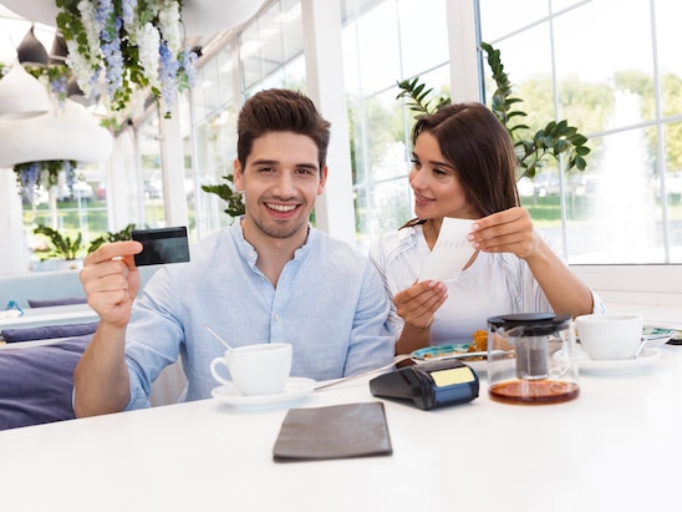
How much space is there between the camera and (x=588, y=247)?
9.23ft

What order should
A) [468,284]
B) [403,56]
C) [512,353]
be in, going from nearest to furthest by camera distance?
1. [512,353]
2. [468,284]
3. [403,56]

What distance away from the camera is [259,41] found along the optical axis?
6.16 metres

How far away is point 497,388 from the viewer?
1.10m

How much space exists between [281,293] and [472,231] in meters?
0.55

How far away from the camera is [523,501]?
2.17 ft

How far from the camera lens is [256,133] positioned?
1798 mm

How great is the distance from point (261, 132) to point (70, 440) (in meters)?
1.03

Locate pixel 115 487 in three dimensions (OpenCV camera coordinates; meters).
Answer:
(-0.27, 0.27, 0.78)

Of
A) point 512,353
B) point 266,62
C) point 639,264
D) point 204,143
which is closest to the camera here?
point 512,353

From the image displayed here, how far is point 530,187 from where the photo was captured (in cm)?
303

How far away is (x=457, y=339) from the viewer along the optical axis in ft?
6.12

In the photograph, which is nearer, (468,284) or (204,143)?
(468,284)

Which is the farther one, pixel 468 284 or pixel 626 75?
pixel 626 75

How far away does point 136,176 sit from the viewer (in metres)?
12.4

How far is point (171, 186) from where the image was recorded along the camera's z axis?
869cm

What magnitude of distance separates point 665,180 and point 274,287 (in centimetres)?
161

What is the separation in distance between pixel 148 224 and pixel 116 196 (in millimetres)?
2600

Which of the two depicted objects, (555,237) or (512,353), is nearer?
(512,353)

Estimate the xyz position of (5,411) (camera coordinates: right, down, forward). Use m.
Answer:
(-0.91, 0.42, 1.77)

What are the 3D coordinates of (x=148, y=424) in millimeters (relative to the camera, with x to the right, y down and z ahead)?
(-312, 273, 1066)

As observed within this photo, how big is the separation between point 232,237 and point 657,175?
1.66 meters

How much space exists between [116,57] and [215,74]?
188 inches
